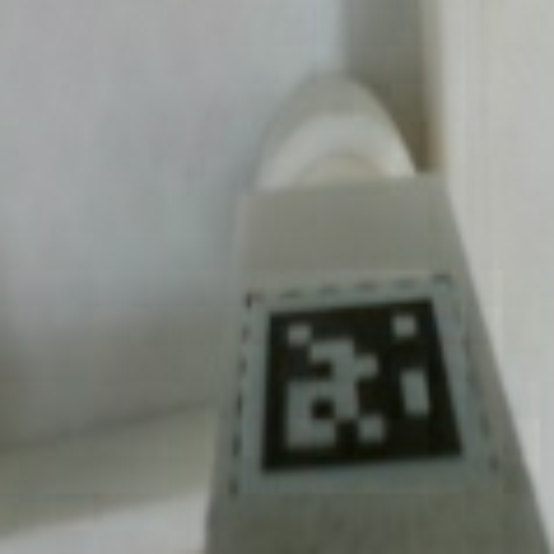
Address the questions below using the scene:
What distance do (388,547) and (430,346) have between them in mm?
22

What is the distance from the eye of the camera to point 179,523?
0.135 meters

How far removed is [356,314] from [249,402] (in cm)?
1.6

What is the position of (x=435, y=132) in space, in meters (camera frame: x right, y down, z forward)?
(0.028, -0.014, 0.128)

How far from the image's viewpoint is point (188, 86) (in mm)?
148

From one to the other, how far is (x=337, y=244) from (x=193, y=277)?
0.197ft

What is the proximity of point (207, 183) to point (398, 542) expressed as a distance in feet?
0.303

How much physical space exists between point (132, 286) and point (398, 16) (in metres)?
0.062

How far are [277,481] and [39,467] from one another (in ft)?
0.312

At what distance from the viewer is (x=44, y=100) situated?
0.490ft

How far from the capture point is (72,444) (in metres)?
0.158

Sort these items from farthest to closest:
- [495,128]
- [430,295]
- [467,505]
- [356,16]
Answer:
[356,16]
[495,128]
[430,295]
[467,505]

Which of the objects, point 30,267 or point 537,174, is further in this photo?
point 30,267

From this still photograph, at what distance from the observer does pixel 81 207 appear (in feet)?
0.500

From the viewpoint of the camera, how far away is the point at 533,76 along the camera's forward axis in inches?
4.74

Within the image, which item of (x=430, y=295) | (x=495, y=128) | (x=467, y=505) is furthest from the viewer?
(x=495, y=128)

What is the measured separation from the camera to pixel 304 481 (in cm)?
7.1

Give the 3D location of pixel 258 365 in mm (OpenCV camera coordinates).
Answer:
(-2, 6, 84)

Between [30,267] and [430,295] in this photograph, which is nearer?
[430,295]

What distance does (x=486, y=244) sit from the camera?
0.125m

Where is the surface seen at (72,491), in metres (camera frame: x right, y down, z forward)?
(-0.039, 0.023, 0.144)

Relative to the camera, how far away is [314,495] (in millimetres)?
70

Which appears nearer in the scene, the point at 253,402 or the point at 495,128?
the point at 253,402
